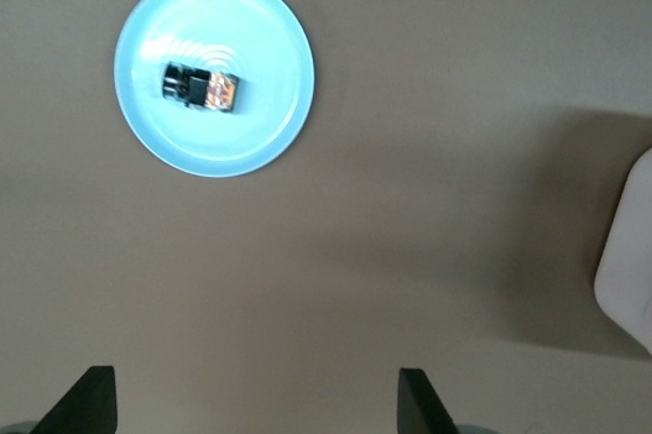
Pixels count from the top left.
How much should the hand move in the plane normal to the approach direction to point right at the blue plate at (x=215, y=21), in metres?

Left 0.057 m; up 0.215 m.

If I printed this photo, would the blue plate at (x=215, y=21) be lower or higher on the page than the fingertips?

Higher.

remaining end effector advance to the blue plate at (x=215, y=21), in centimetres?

30.1 cm.

